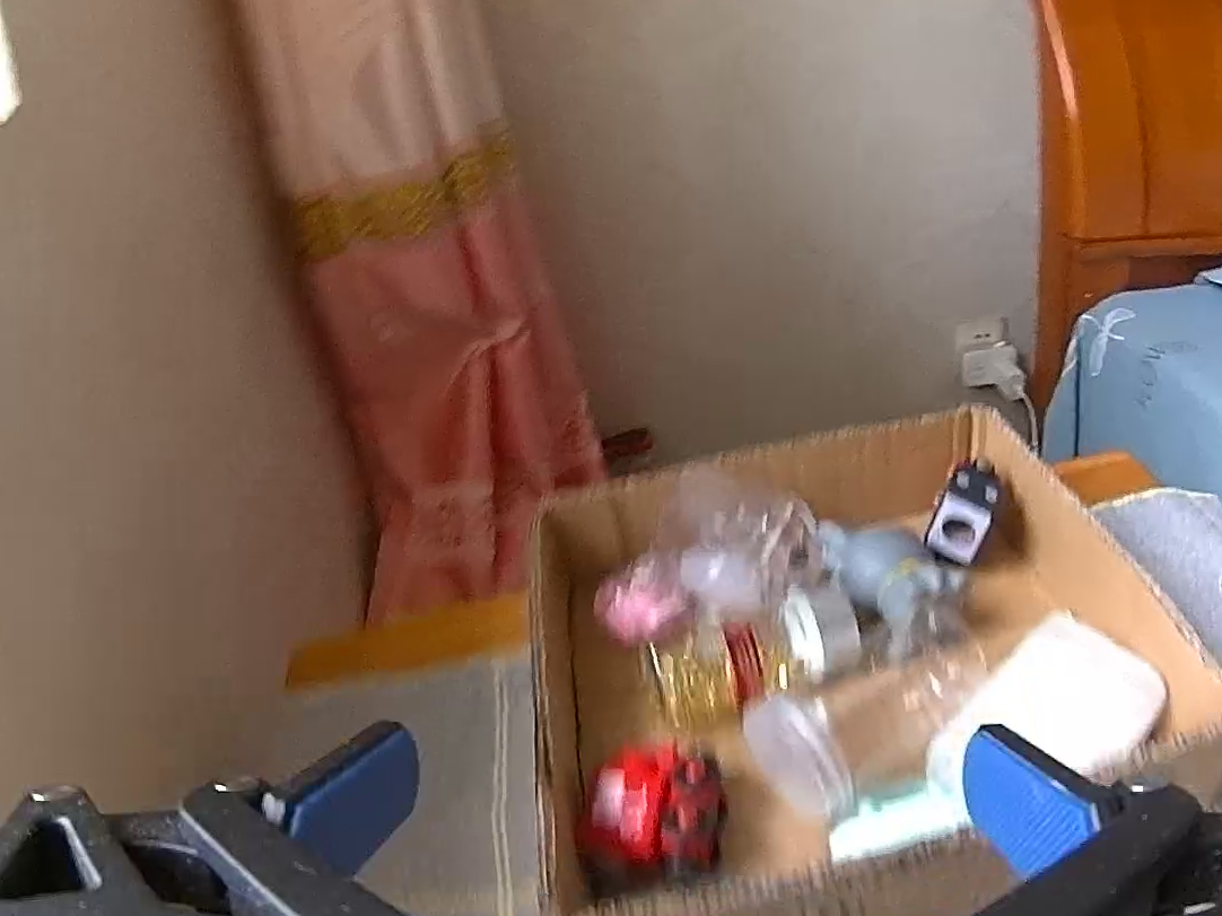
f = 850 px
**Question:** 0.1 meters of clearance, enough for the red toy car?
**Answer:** Yes

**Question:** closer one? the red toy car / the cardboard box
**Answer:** cardboard box

